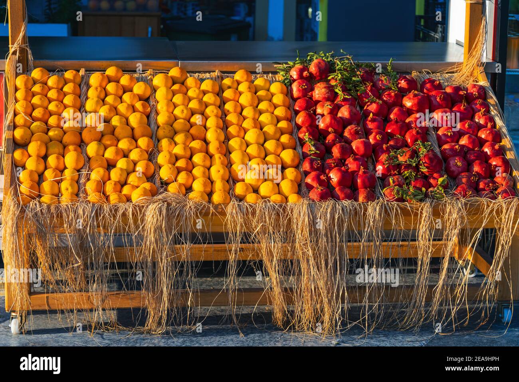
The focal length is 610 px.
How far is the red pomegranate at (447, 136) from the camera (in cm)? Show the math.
Edges: (436, 136), (459, 136)
Actual span ≈ 13.7 cm
Apparent span = 459 - 436 = 23 px
Depth = focal length · actual span / apparent span = 610 · 13.7 / 23 = 363.3 cm
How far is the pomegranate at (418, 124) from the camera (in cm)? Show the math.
Edges: (405, 121), (426, 121)
Actual span ≈ 12.6 cm
Apparent span = 426 - 405 = 21 px
Depth = focal length · actual span / apparent span = 610 · 12.6 / 21 = 366.0 cm
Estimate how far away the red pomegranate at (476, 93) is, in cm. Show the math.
Edges: (465, 94), (485, 94)
Actual span ≈ 12.9 cm
Apparent span = 485 - 465 = 20 px
Depth = focal length · actual span / apparent span = 610 · 12.9 / 20 = 393.4 cm
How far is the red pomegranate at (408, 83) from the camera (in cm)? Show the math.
Edges: (396, 84), (417, 84)
Actual span ≈ 13.2 cm
Apparent span = 417 - 396 = 21 px
Depth = focal length · actual span / apparent span = 610 · 13.2 / 21 = 383.4 cm
